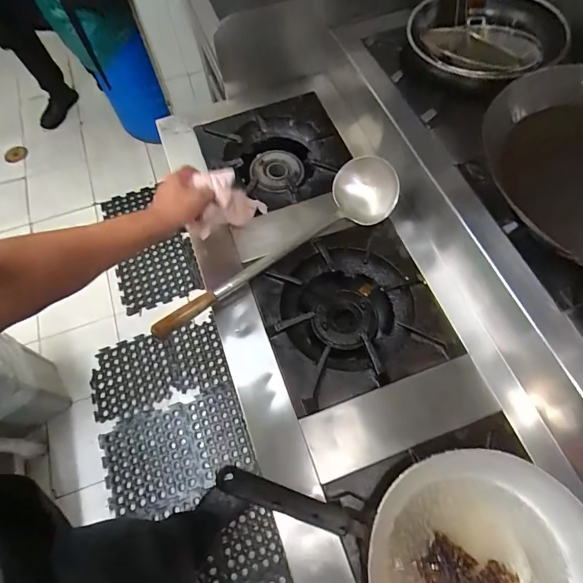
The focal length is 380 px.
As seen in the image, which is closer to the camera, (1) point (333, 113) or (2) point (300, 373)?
(2) point (300, 373)

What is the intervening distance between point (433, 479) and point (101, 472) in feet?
3.829

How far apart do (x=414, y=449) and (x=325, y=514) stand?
0.195 m

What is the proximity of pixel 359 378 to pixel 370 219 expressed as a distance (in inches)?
12.05

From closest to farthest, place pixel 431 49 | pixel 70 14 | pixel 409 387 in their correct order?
pixel 409 387 < pixel 431 49 < pixel 70 14

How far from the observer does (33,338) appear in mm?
1414

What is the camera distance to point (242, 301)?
691 mm

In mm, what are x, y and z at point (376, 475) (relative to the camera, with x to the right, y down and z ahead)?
(125, 270, 553)

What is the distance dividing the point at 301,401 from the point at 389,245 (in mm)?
334

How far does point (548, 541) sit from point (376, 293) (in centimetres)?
50.2

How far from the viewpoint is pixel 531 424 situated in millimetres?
659

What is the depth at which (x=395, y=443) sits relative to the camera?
574mm

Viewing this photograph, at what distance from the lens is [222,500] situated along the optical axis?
1.161 meters

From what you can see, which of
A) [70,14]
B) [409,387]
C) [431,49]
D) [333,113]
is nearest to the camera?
[409,387]

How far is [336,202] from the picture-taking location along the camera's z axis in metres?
0.758

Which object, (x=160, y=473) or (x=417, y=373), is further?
(x=160, y=473)

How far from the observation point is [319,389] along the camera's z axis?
1.956 ft

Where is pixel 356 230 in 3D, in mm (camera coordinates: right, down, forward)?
(125, -118, 724)

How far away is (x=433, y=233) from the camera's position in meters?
0.745

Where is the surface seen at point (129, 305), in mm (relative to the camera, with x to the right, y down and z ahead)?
(-641, 57, 1495)

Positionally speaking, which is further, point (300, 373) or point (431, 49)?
point (431, 49)

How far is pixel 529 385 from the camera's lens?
0.663 meters

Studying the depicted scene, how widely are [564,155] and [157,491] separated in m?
1.392
